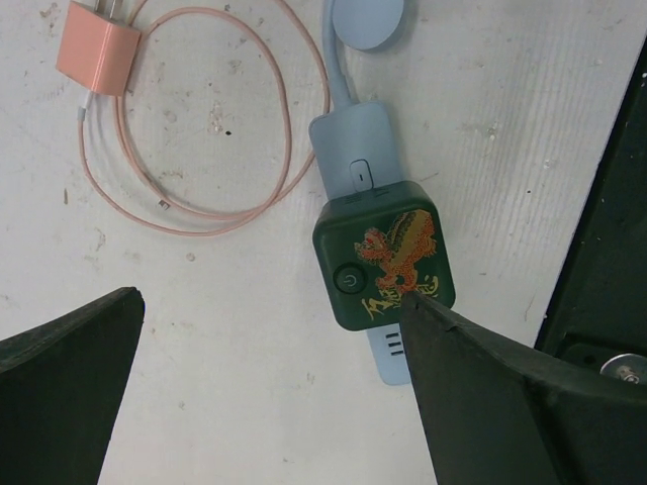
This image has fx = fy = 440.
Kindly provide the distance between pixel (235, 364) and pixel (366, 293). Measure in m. approx. 0.174 m
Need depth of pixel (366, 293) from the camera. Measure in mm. approx. 205 mm
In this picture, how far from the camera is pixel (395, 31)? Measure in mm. approx. 219 mm
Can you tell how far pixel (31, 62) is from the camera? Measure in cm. approx. 29.0 cm
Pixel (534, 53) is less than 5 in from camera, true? no
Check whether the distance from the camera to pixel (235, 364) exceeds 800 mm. no
